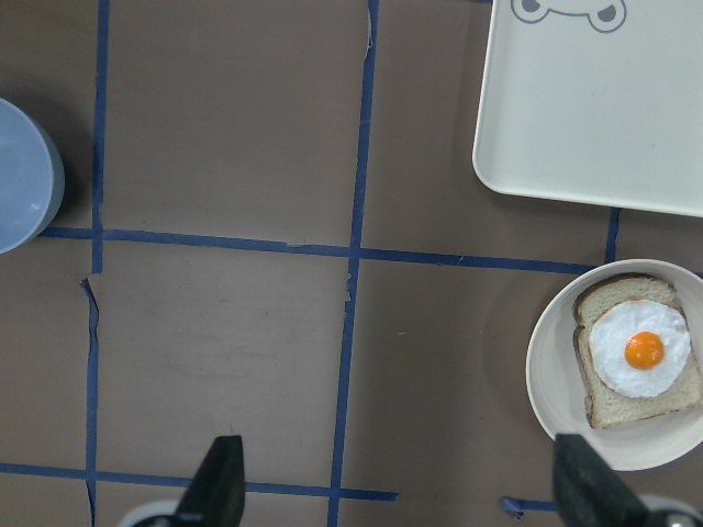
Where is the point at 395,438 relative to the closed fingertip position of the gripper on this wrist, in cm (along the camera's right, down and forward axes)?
(2.8, 11.0, 33.3)

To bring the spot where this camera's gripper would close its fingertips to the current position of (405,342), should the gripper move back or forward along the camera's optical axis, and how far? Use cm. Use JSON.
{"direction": "forward", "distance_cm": 32.3}

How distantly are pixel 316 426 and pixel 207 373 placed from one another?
117 mm

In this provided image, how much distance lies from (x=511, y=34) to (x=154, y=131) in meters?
0.333

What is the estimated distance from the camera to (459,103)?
462mm

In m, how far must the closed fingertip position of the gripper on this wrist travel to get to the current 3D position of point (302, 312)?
0.326

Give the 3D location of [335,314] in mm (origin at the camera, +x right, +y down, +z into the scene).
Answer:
(-18, 46, 480)

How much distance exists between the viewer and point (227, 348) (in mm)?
483

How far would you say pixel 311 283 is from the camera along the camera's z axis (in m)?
0.477

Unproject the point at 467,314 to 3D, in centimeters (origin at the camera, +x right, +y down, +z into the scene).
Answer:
(10.7, 4.6, 48.1)

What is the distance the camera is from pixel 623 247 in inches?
18.76

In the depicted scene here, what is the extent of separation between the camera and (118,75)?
457 mm

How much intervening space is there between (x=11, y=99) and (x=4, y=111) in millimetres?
42

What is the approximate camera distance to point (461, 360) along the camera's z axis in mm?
486

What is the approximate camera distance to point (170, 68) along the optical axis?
1.499 ft

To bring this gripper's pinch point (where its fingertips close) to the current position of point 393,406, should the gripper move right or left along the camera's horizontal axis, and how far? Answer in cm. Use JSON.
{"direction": "right", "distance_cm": 2.5}

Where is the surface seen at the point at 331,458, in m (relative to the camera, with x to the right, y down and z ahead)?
(-0.023, 0.187, 0.495)

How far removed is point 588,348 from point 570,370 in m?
0.032

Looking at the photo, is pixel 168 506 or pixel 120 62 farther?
pixel 168 506

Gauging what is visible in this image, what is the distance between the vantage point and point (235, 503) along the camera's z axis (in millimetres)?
138

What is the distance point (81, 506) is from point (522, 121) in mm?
559

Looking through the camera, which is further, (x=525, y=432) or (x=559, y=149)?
(x=525, y=432)

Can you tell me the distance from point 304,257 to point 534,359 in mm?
231

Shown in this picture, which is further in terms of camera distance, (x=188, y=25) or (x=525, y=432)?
(x=525, y=432)

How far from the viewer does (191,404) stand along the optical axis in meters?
0.488
